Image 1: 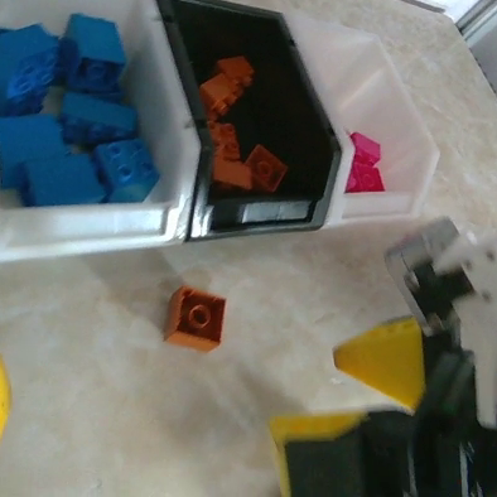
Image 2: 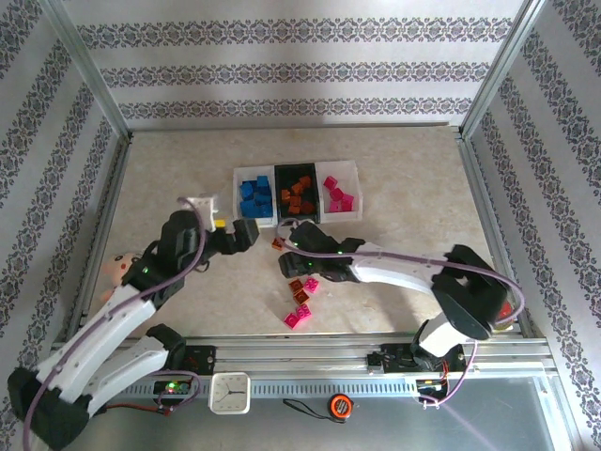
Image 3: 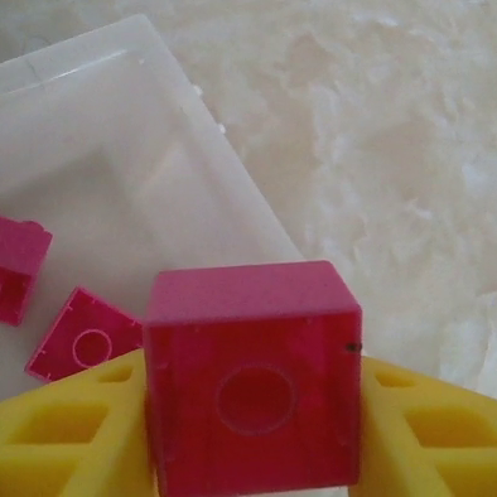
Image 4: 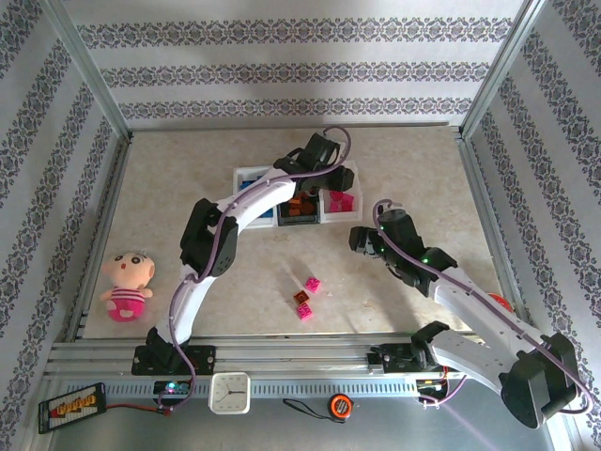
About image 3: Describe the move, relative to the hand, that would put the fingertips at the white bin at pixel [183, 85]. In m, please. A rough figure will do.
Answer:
It needs 0.02 meters to the left, 0.04 meters up and 0.08 meters forward.
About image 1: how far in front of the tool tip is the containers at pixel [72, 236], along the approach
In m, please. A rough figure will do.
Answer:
Estimated 0.17 meters.
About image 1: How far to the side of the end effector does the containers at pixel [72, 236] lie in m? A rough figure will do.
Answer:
Roughly 0.10 meters to the left.
